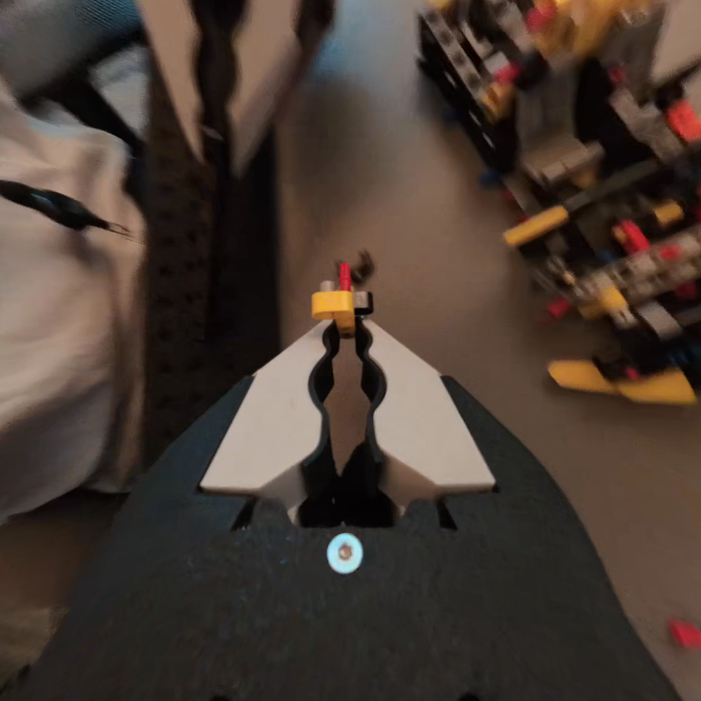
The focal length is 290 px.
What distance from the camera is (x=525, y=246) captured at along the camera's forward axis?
15.1 centimetres

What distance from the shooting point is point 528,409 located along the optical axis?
0.152 meters

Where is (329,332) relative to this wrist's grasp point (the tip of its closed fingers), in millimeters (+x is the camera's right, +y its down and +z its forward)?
(-8, 8, -33)

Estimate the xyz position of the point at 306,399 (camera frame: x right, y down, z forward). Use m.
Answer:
(-0.013, 0.014, 0.086)

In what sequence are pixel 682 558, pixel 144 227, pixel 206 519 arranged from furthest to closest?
pixel 144 227
pixel 682 558
pixel 206 519

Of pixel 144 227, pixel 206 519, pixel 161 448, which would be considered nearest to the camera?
pixel 206 519

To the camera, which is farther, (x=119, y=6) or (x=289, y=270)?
(x=119, y=6)

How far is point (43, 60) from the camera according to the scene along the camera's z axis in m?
0.326

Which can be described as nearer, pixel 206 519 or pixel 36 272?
pixel 206 519

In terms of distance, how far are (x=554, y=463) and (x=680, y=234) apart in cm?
11.6

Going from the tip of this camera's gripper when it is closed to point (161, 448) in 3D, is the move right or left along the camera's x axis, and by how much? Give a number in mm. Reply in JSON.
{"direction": "left", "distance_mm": 120}

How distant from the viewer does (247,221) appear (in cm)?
19.1

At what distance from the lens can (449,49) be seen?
0.155 meters

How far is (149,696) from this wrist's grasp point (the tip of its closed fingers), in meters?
0.132

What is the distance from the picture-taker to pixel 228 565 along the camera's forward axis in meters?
0.048

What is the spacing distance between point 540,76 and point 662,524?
7.88 inches

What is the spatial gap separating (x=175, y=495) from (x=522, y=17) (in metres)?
0.228

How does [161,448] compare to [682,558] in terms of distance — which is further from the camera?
[161,448]

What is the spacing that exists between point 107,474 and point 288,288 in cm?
25.4

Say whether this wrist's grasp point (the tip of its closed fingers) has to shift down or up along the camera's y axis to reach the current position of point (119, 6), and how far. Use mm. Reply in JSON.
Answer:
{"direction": "up", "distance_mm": 341}

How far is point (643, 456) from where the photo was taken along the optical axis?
0.450 feet

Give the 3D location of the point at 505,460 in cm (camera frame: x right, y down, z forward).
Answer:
(3.6, 2.6, 6.9)

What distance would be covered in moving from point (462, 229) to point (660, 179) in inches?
3.10

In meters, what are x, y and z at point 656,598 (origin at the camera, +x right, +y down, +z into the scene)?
(0.137, 0.111, 0.131)

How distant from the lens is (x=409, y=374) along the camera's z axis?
96 mm

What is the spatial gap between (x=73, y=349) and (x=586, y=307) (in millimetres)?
328

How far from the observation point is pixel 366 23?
20.1 cm
